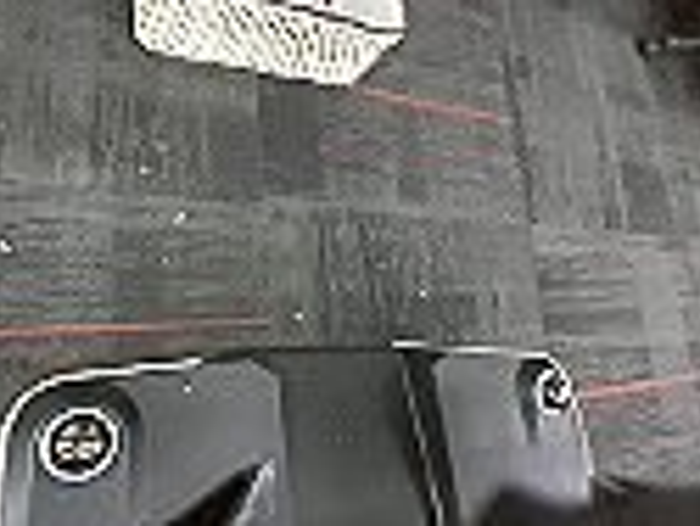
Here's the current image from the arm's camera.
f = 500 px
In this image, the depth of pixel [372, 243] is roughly 92 cm.
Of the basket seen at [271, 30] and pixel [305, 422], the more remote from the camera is the basket seen at [271, 30].
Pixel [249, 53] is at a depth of 82 cm.
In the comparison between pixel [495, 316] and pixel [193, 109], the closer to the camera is pixel [193, 109].
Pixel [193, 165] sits 78 cm from the camera.
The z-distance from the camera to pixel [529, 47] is 129 cm.
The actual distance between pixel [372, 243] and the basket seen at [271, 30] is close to 39 cm.
